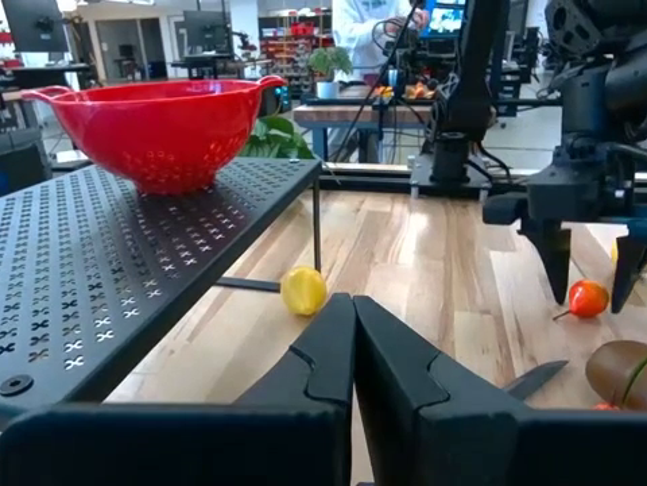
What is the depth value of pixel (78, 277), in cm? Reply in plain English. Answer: Along the camera's viewing axis, pixel (78, 277) is 20.9 centimeters out.
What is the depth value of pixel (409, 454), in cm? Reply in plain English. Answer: Along the camera's viewing axis, pixel (409, 454) is 6.3 centimeters out.
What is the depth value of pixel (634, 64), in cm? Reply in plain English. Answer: Along the camera's viewing axis, pixel (634, 64) is 32.0 centimeters out.
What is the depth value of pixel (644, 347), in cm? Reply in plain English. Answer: Along the camera's viewing axis, pixel (644, 347) is 29.8 centimeters out.
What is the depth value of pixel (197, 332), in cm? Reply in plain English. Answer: Along the camera's viewing axis, pixel (197, 332) is 39.6 centimeters out.
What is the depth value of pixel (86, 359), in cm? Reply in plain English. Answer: Along the camera's viewing axis, pixel (86, 359) is 15.3 centimeters out.
